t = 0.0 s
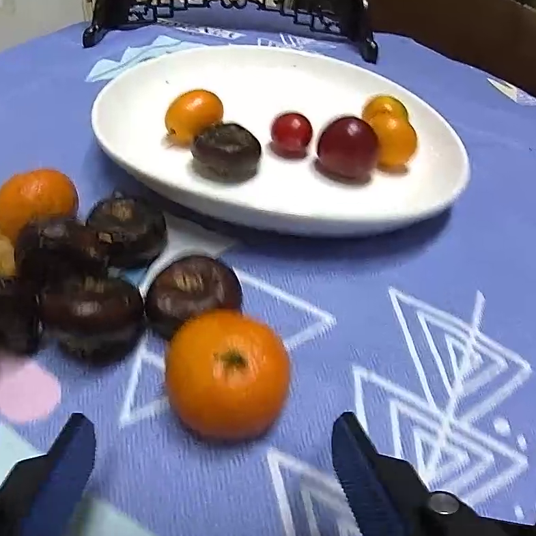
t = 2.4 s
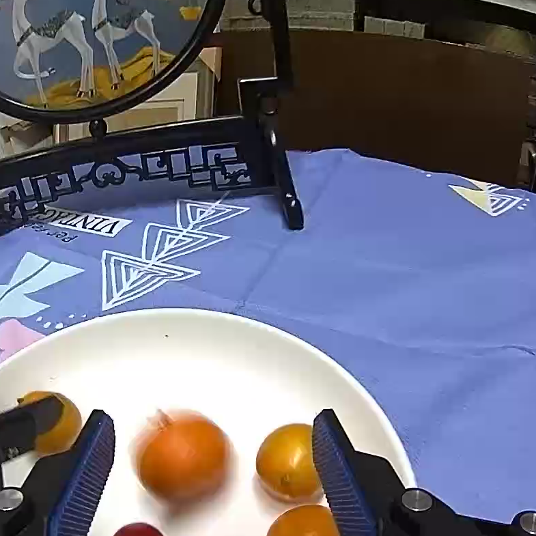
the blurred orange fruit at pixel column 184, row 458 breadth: 42 mm.
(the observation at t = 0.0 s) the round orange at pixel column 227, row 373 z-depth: 128 mm.
